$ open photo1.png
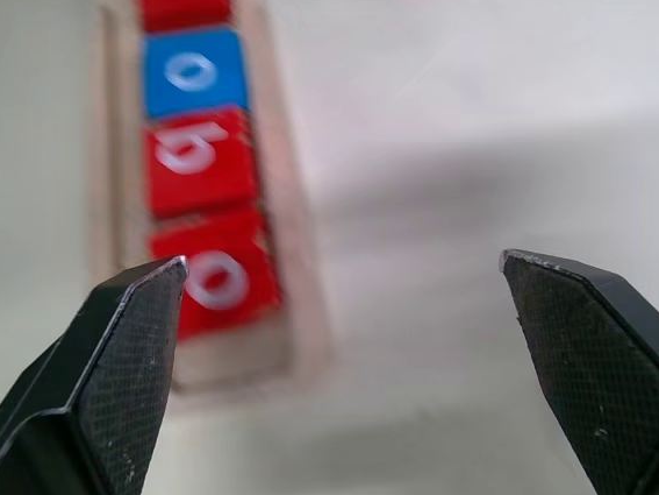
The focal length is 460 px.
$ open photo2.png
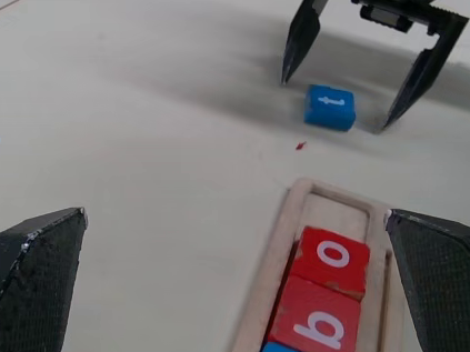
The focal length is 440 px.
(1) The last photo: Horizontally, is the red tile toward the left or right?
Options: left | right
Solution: right
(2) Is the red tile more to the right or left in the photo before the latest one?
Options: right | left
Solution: left
